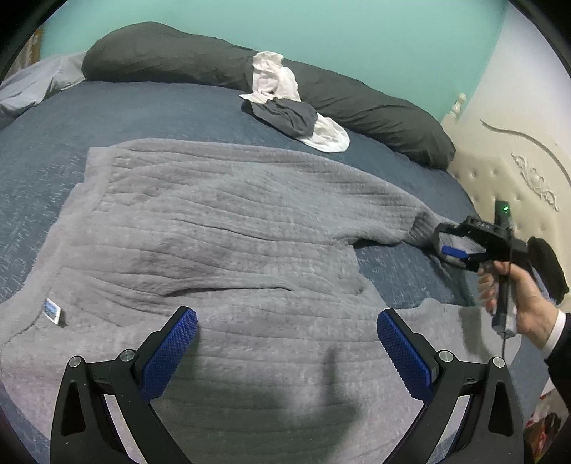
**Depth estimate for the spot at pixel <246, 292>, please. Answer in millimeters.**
178 millimeters

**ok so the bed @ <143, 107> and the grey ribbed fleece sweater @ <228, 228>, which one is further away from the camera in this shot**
the bed

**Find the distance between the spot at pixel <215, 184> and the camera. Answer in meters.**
0.203 meters

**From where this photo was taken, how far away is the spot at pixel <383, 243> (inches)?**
12.5 inches

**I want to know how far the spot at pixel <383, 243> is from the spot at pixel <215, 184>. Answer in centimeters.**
25.4 centimeters

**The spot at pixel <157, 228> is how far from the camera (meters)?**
0.141 meters

